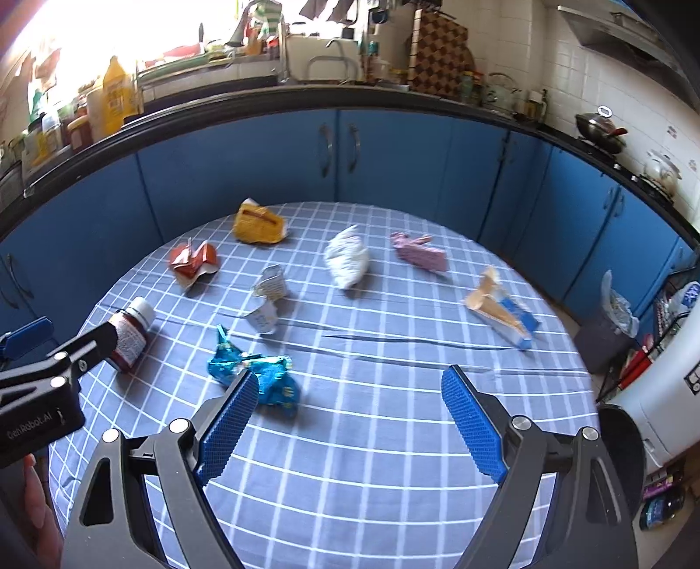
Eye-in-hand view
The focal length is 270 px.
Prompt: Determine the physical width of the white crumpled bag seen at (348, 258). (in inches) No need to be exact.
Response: 2 in

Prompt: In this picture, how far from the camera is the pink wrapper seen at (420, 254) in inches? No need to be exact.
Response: 11 in

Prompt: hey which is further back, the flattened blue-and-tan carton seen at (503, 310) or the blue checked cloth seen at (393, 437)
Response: the flattened blue-and-tan carton

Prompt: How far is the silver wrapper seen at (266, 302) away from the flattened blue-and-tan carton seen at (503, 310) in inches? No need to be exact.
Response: 9 in

